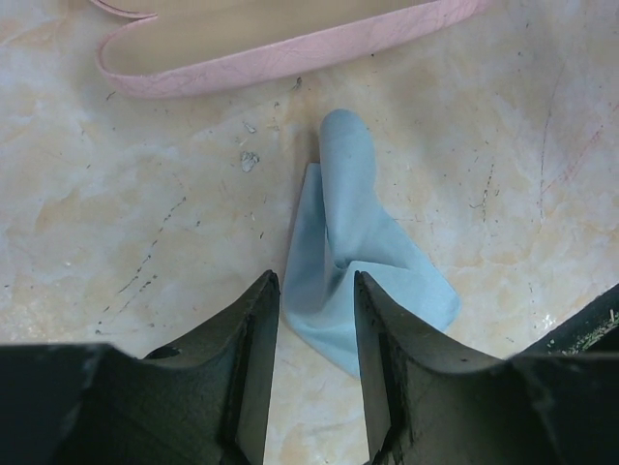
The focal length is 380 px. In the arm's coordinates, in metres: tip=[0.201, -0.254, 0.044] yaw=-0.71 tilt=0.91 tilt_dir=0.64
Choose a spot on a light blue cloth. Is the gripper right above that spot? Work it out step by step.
Light blue cloth: at (344, 234)
Going straight down, the gripper lands at: (302, 275)
Error right in the picture ≈ 0.016 m
Error up in the picture ≈ 0.019 m
Picture right, in the arm's axes = (cos(yaw), sin(yaw)) = (cos(-0.71), sin(-0.71)) = (0.758, -0.652)
Picture up, in the arm's axes = (-sin(yaw), cos(yaw)) = (0.652, 0.758)
Move = error right · picture right + error up · picture up = 0.016 · (0.758, -0.652) + 0.019 · (0.652, 0.758) = (0.025, 0.004) m
New position = tip + move = (0.201, -0.254) + (0.025, 0.004) = (0.226, -0.250) m
Distance to move = √(0.025² + 0.004²) = 0.025 m
Lined up (within 0.02 m)? 0.025 ≥ 0.02, so no
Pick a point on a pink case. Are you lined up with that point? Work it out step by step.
Pink case: at (327, 47)
Going straight down, the gripper lands at: (302, 275)
Error right in the picture ≈ -0.002 m
Error up in the picture ≈ 0.082 m
Picture right, in the arm's axes = (cos(yaw), sin(yaw)) = (cos(-0.71), sin(-0.71)) = (0.758, -0.652)
Picture up, in the arm's axes = (-sin(yaw), cos(yaw)) = (0.652, 0.758)
Move = error right · picture right + error up · picture up = -0.002 · (0.758, -0.652) + 0.082 · (0.652, 0.758) = (0.052, 0.063) m
New position = tip + move = (0.201, -0.254) + (0.052, 0.063) = (0.253, -0.191) m
Distance to move = √(0.052² + 0.063²) = 0.082 m
Lined up (within 0.02 m)? 0.082 ≥ 0.02, so no
